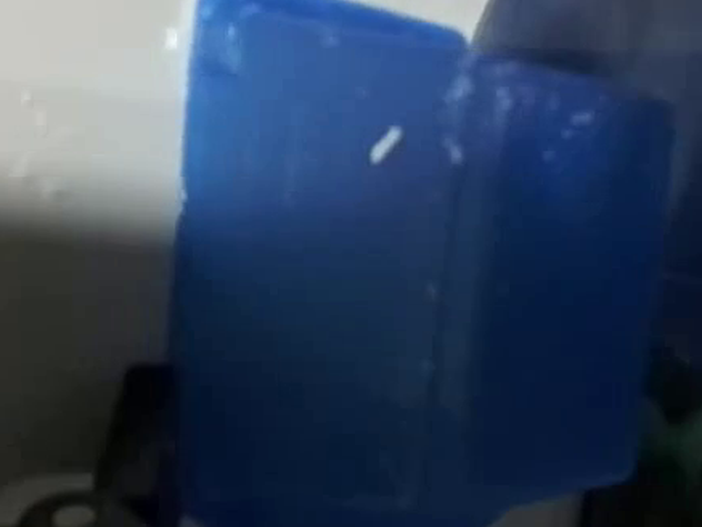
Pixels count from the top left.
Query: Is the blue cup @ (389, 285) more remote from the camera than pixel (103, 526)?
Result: yes
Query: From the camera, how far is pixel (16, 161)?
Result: 14 centimeters
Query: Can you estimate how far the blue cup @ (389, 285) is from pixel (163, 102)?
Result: 4 centimeters
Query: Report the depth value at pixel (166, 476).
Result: 15 centimeters
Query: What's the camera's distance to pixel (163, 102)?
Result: 16 centimeters
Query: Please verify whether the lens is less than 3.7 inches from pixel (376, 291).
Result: no
